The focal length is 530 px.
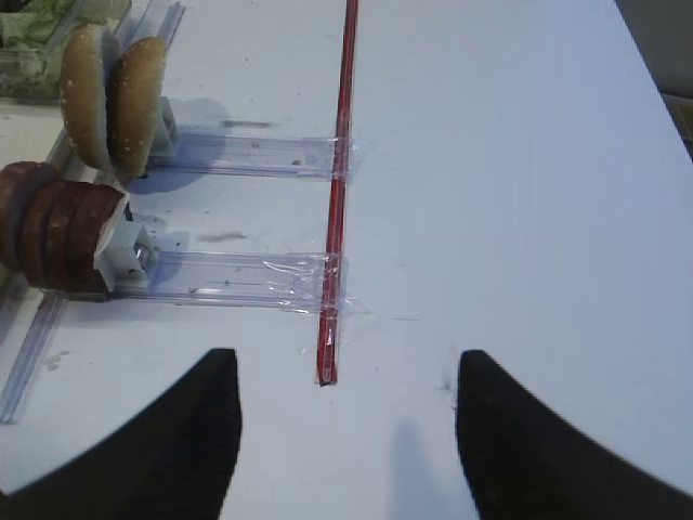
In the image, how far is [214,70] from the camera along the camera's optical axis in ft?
1.50

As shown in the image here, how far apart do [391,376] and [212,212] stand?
0.17m

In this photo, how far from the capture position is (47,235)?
0.28m

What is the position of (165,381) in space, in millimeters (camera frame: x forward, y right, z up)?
(295, -102, -77)

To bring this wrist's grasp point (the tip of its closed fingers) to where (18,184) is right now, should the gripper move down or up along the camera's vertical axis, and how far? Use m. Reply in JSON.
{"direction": "up", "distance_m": 0.064}

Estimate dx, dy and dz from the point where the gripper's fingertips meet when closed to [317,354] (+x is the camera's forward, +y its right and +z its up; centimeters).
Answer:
(18.7, -1.8, -3.1)

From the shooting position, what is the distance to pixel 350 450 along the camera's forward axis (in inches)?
10.87

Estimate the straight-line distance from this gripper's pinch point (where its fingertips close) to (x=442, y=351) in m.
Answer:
0.20

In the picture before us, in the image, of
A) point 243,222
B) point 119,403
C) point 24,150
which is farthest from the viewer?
point 24,150

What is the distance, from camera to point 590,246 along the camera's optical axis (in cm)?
35.6

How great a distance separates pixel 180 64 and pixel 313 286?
25.5cm

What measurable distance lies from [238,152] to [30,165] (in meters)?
0.15

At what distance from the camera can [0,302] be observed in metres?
0.32

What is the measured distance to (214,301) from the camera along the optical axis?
1.069 ft

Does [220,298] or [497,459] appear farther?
[220,298]

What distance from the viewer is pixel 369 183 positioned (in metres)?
0.39

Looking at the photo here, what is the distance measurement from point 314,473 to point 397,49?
36.7 cm

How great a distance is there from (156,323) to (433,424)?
0.842ft

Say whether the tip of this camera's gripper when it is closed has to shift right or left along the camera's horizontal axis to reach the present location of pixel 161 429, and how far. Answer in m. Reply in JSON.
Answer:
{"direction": "left", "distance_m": 0.029}

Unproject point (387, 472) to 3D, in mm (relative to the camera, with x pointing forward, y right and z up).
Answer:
(270, 19, -116)

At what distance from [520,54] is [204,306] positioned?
356mm

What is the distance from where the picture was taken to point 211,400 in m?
0.10

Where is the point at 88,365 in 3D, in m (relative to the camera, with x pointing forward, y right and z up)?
(0.300, -0.147, -0.069)

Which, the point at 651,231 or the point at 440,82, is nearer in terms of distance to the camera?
the point at 651,231

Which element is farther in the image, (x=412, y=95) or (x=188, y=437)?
(x=412, y=95)

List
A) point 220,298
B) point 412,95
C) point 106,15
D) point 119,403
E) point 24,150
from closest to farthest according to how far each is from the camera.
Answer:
point 119,403 < point 220,298 < point 24,150 < point 412,95 < point 106,15

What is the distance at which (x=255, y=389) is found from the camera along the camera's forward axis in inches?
3.78
